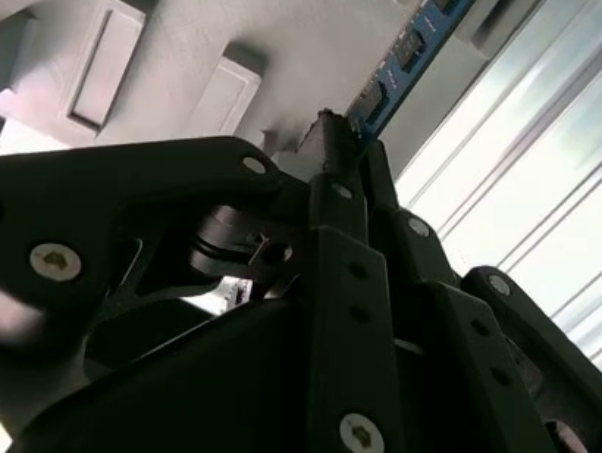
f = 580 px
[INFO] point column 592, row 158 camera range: 25.1 centimeters
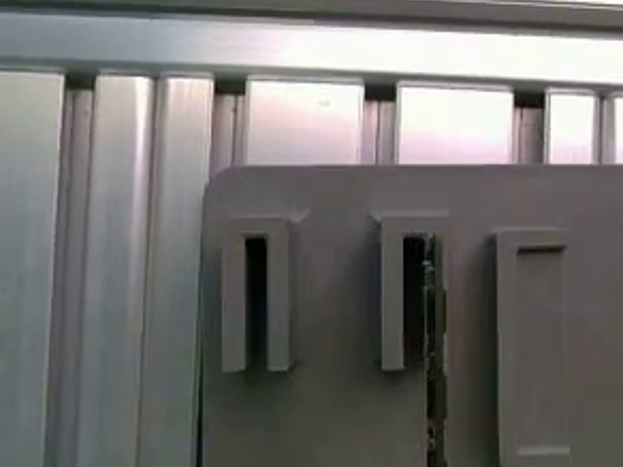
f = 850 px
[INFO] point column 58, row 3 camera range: 23.1 centimeters
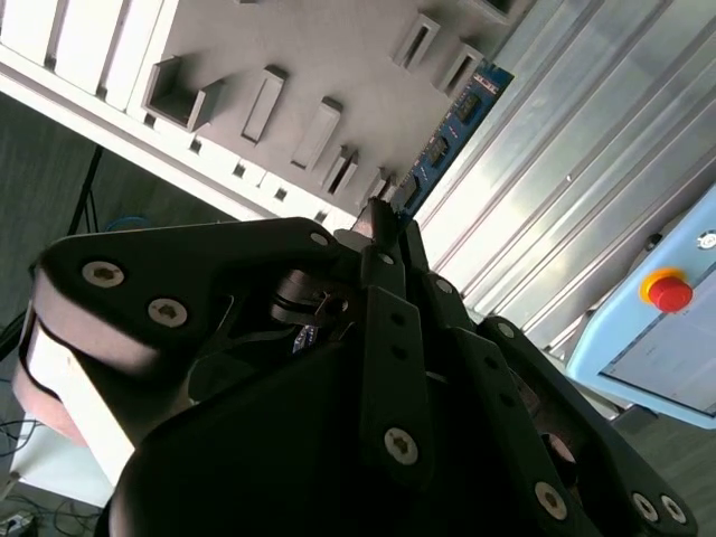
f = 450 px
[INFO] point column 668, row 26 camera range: 30.9 centimeters
